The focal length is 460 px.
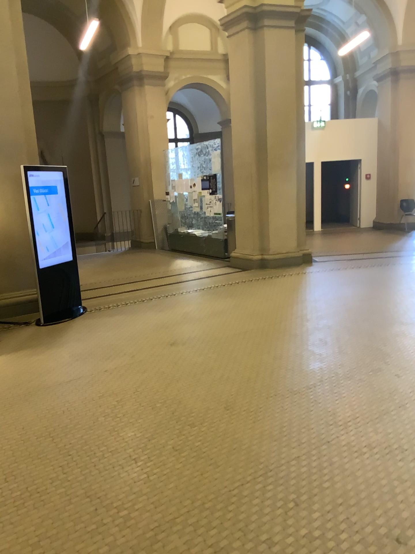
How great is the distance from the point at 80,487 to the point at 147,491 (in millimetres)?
359

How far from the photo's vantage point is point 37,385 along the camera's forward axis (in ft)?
11.9

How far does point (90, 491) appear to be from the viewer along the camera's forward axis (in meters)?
2.32

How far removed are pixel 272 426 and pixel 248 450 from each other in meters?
0.30

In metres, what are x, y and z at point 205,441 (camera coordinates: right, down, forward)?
(-0.01, 1.01, 2.72)

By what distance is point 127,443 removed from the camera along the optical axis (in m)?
2.74

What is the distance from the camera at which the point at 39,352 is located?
4363mm

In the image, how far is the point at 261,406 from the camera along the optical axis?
310 centimetres

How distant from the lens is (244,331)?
4695mm

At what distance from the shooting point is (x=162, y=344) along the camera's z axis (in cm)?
443

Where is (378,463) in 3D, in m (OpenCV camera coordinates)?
(0.91, 1.02, 2.43)

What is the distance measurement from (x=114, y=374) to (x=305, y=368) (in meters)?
1.56

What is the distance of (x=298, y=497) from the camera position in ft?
7.18

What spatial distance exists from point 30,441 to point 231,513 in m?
1.39

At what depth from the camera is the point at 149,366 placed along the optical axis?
392 centimetres

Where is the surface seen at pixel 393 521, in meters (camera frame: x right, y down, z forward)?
(0.83, 1.11, 2.02)
